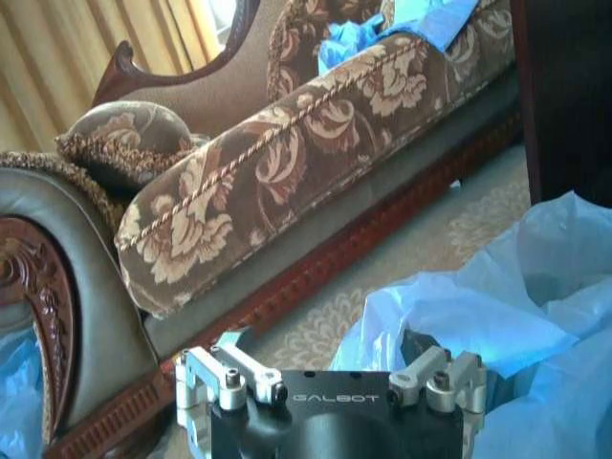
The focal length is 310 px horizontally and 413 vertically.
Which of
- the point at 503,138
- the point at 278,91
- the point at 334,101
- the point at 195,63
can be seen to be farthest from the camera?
the point at 195,63

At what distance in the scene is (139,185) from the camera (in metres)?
0.763

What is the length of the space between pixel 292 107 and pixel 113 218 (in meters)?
0.465

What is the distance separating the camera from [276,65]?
53.57 inches

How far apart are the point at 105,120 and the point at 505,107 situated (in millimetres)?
1252

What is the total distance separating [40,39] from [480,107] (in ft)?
7.657

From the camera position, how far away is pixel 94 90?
6.368 ft

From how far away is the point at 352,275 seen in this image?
102.7cm

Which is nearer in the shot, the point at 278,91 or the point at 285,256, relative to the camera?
the point at 285,256

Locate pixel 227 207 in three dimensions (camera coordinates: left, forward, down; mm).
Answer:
(189, 701, -44)

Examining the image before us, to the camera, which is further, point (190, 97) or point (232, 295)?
point (190, 97)

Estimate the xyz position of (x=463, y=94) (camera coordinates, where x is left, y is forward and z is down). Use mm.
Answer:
(-447, 911, -306)

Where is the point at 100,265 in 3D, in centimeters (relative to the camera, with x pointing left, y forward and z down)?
(46.0, 67.6, 5.3)

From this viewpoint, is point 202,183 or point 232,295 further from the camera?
point 232,295

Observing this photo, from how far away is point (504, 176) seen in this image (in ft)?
3.586

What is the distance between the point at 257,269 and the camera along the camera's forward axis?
822 mm

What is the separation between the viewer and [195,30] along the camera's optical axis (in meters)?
2.063

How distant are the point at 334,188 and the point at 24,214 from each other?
0.659m

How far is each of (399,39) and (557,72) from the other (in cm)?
39.9

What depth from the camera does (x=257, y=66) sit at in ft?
5.184

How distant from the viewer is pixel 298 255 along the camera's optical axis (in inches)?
34.29

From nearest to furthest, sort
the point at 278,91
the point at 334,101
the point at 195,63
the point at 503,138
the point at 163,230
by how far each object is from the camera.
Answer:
the point at 163,230
the point at 334,101
the point at 503,138
the point at 278,91
the point at 195,63

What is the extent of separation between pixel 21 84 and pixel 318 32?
1769 millimetres
